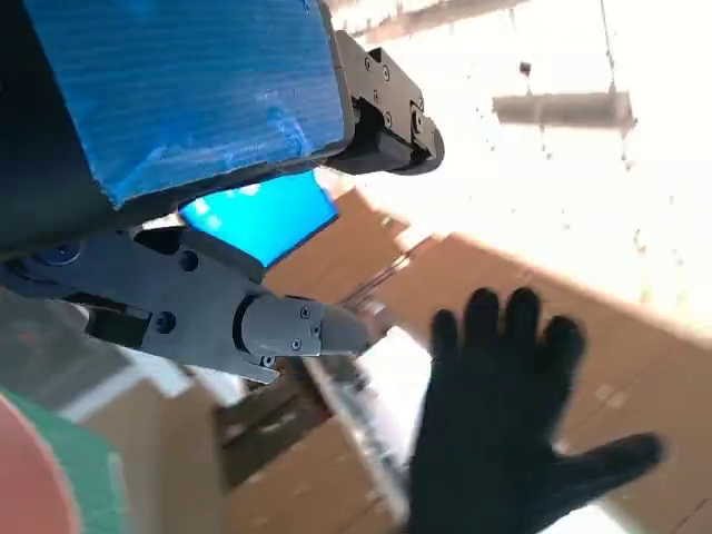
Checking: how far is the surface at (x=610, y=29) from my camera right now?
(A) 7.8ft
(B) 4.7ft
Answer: (A)
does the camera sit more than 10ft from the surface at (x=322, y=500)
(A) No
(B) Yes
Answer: (A)
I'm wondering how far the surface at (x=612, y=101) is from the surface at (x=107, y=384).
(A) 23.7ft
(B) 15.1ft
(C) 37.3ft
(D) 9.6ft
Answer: (D)
